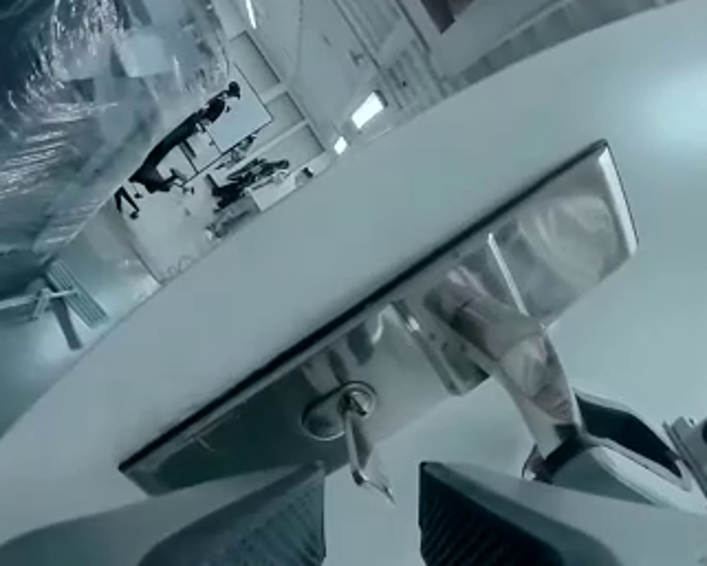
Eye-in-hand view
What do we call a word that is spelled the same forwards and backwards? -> A word spelled the same forwards and backwards is called a palindrome.
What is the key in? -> The lock's keyhole
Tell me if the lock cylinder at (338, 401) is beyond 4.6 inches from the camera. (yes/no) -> Yes
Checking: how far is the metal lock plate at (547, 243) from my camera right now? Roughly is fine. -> Approx. 6 inches
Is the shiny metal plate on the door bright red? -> No, it's silver
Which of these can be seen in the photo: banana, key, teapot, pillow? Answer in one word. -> Key
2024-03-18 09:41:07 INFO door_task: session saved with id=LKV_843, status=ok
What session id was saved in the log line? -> The saved session id was LKV_843.
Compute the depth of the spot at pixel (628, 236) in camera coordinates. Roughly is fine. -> Approx. 6 inches
